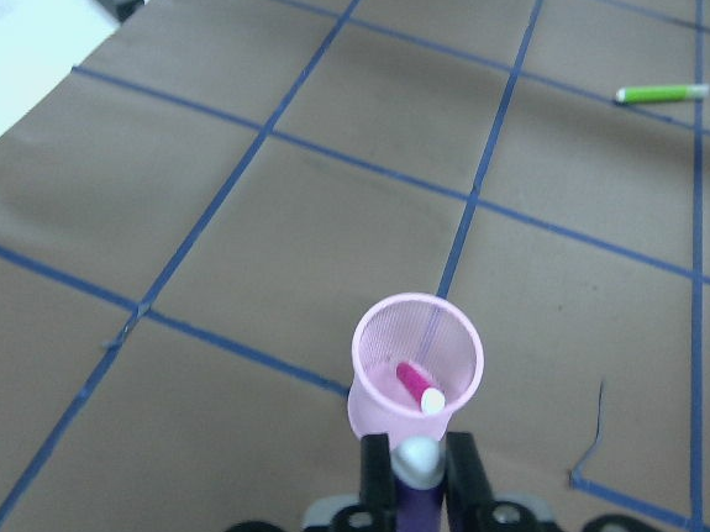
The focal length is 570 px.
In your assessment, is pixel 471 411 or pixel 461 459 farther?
pixel 471 411

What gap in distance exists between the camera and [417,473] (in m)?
0.136

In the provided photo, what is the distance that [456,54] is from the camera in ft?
2.473

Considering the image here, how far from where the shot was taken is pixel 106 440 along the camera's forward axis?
433 millimetres

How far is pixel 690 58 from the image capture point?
31.52 inches

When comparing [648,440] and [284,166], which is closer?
[648,440]

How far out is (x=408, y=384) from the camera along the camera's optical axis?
1.375 feet

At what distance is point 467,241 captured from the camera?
0.573m

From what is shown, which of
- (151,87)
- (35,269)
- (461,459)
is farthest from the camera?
(151,87)

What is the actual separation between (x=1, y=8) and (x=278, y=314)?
68.8 centimetres

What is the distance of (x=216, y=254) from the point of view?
53.8cm

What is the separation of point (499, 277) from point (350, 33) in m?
0.407

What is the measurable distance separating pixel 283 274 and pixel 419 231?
0.144 metres

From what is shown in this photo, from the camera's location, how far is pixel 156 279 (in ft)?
1.695

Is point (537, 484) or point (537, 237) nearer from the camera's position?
point (537, 484)

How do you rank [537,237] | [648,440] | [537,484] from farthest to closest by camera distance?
[537,237]
[648,440]
[537,484]

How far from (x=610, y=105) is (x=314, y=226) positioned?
17.01 inches

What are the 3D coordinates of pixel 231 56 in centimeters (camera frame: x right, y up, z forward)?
(-15.2, 25.9, 71.1)

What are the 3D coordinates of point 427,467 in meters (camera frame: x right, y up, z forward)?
(0.018, -0.049, 0.139)

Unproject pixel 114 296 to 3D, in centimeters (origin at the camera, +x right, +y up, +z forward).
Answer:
(-20.8, -2.7, 50.3)

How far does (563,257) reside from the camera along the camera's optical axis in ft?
1.876

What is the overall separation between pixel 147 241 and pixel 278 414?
0.211 metres

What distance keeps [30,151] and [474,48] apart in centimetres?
55.1
